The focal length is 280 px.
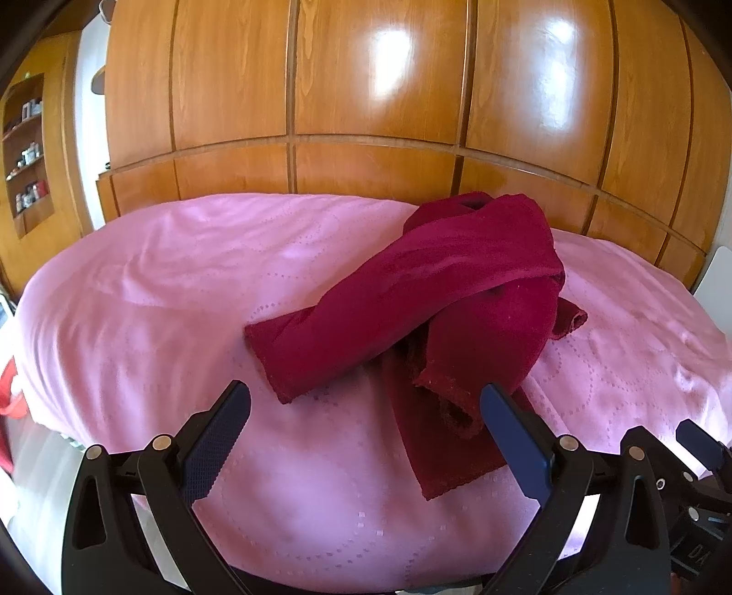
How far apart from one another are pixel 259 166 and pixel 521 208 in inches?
24.03

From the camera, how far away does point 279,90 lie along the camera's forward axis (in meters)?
0.487

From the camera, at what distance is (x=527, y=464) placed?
0.068 m

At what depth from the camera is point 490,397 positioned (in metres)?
0.099

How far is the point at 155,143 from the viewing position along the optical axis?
0.563 meters

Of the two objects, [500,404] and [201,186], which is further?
[201,186]

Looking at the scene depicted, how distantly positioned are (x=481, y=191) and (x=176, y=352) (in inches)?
26.07

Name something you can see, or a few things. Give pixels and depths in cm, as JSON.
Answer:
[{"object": "glossy wooden wardrobe", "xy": [375, 105], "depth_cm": 50.3}, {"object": "dark red garment", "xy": [439, 311], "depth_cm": 23.2}, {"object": "pink bedspread", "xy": [160, 293], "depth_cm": 30.8}]

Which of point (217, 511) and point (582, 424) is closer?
point (217, 511)

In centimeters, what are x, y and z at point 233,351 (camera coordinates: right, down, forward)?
(-12.2, 3.8, 23.3)

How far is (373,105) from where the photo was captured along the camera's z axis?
19.77 inches

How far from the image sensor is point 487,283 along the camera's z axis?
0.241m

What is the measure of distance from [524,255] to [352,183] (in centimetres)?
46.8

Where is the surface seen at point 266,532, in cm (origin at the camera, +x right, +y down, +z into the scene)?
(-6.2, 13.7, 12.5)

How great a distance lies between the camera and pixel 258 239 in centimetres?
43.6

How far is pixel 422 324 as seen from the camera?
0.769 feet

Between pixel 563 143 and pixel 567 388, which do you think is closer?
pixel 567 388

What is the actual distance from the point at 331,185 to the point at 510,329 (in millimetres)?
565
